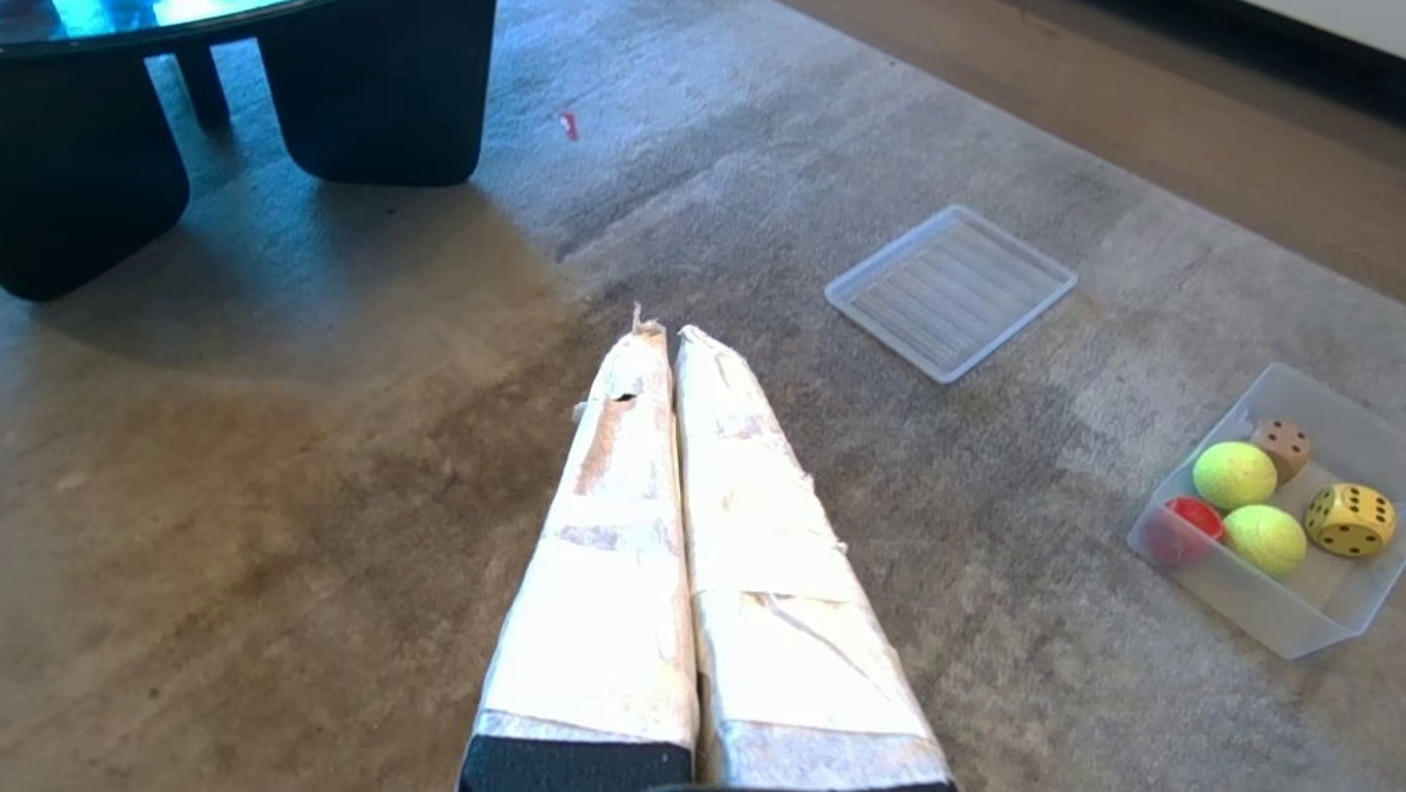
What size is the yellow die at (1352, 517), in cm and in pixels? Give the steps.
Real size ≈ 6.7 cm
Edge pixels: (1335, 553), (1367, 488)
Apparent size = sqrt((1367 - 1335)^2 + (553 - 488)^2) = 72 px
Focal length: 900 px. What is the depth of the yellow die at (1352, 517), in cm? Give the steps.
Depth = focal length * real size / apparent size = 900 * 6.7 / 72 = 83.8 cm
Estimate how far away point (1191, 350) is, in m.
1.029
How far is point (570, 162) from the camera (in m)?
1.226
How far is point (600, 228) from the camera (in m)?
1.137
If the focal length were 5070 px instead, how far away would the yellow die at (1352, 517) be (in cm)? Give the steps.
Depth = focal length * real size / apparent size = 5070 * 6.7 / 72 = 471.8 cm
